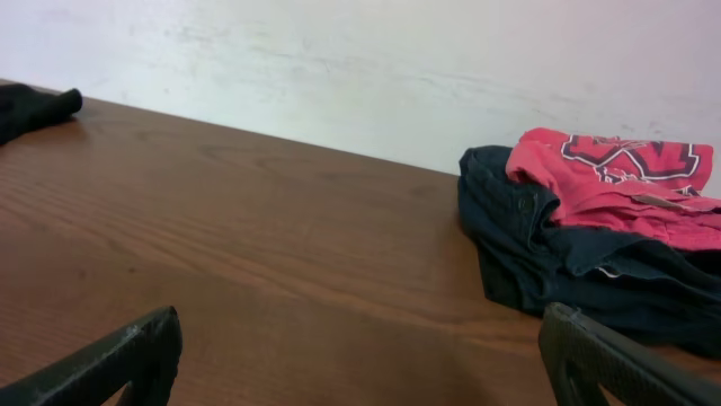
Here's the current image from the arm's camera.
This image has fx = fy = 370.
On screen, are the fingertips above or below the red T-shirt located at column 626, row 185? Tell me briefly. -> In the camera image, the fingertips are below the red T-shirt located at column 626, row 185.
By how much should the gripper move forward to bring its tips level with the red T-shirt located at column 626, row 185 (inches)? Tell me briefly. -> Around 9.4 in forward.
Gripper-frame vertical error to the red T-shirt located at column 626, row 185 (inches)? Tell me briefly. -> It's 2.1 in down in the gripper's frame.
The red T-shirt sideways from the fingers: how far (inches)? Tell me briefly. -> Best guess: 9.7 in to the right.
